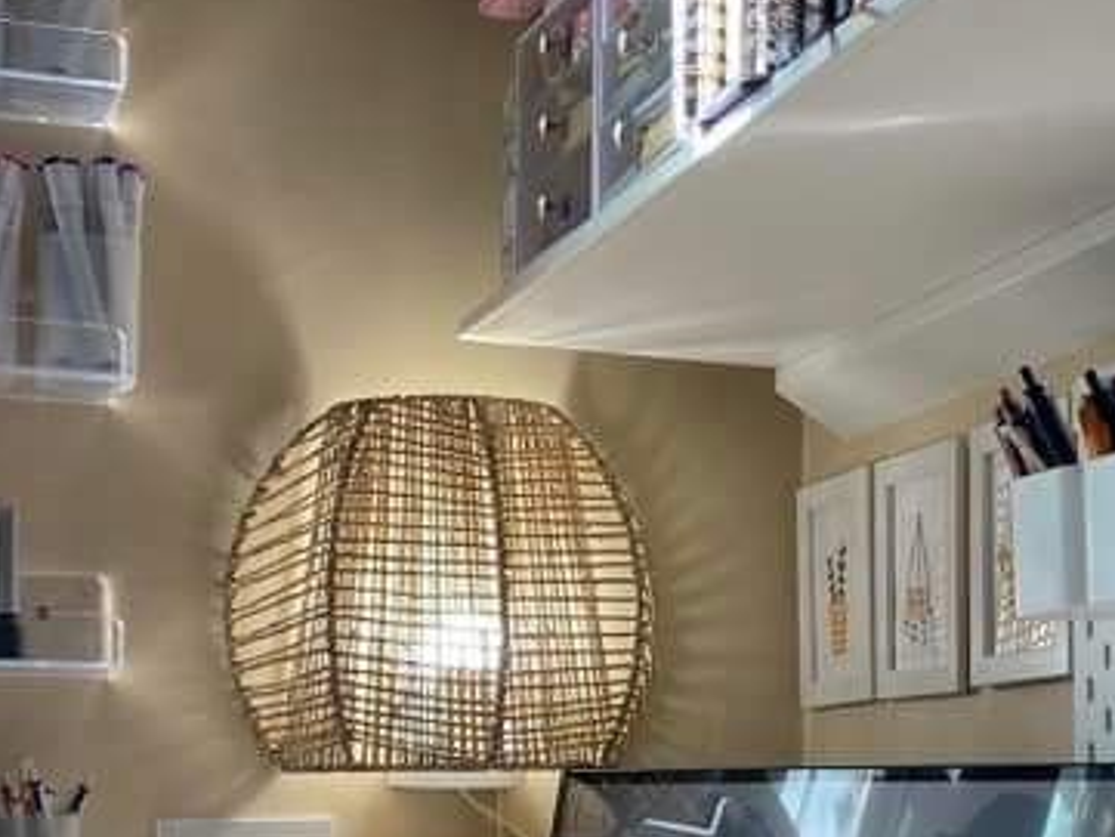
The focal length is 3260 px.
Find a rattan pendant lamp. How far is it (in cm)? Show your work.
Pixel: (440, 594)
Endpoints: (227, 591), (650, 594)
Apparent size = √((650 − 227)² + (594 − 591)²) = 423 px
True size ≈ 30.8 cm
Depth = focal length × true size ÷ apparent size = 3260 × 30.8 ÷ 423 = 237.4 cm
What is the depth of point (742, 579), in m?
2.603
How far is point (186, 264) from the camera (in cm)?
246.2
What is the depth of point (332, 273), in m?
2.502
